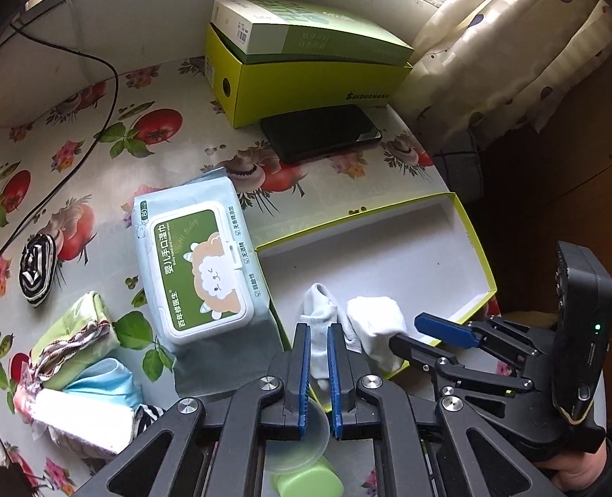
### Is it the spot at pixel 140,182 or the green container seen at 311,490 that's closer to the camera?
green container seen at 311,490

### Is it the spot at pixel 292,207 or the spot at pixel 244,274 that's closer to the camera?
spot at pixel 244,274

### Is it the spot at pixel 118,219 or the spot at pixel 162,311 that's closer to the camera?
spot at pixel 162,311

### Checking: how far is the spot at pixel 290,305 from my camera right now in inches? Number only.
9.4

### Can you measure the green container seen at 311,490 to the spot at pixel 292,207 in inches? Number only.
10.5

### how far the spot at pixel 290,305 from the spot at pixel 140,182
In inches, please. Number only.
8.3

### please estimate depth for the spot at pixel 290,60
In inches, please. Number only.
8.9

